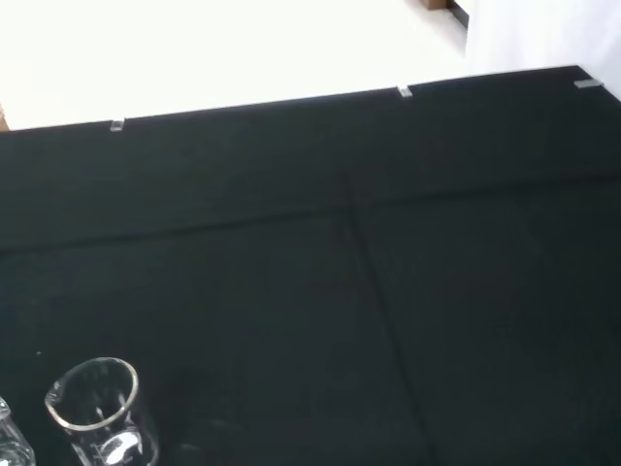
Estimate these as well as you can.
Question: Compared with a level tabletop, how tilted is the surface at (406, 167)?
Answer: Approx. 0 degrees

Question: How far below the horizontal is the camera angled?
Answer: Approx. 40 degrees

